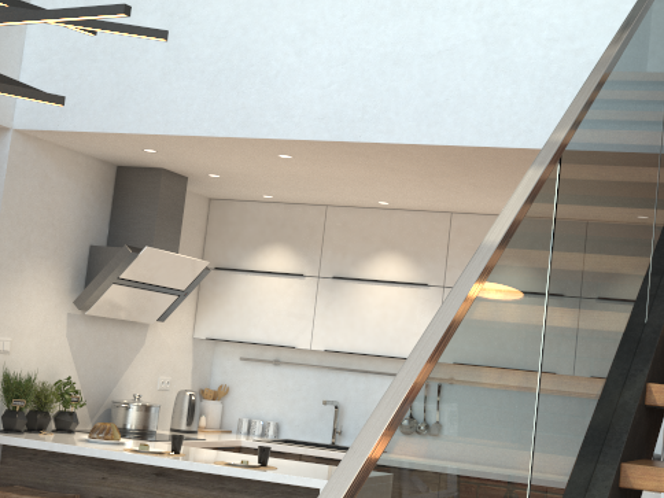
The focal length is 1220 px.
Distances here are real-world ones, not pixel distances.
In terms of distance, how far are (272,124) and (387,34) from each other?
2.29 ft

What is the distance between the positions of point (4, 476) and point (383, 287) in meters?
2.57

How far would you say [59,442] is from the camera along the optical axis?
6.14 metres

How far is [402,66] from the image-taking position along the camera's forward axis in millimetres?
5608

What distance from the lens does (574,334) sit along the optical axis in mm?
2204

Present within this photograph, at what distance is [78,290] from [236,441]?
1393 mm

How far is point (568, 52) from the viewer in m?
5.30

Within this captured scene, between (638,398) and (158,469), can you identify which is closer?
(638,398)

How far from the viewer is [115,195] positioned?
23.9 feet

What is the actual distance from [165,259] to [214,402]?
59.5 inches

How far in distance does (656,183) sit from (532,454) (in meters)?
1.20

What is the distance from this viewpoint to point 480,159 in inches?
225

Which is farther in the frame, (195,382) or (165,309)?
(195,382)

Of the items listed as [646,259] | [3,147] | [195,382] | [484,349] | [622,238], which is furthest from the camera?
[195,382]

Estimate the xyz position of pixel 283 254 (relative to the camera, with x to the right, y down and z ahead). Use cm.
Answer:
(-32, 4, 805)

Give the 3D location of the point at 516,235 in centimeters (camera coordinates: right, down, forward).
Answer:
(27, -2, 180)

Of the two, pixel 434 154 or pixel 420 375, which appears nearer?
pixel 420 375

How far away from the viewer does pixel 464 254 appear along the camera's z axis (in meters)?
7.55

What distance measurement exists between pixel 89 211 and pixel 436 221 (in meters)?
2.12

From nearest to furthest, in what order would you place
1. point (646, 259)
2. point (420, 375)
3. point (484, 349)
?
point (420, 375), point (484, 349), point (646, 259)

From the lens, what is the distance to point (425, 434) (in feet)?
4.83

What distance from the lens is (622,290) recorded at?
262 centimetres

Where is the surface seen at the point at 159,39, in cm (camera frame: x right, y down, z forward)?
(-47, -57, 336)
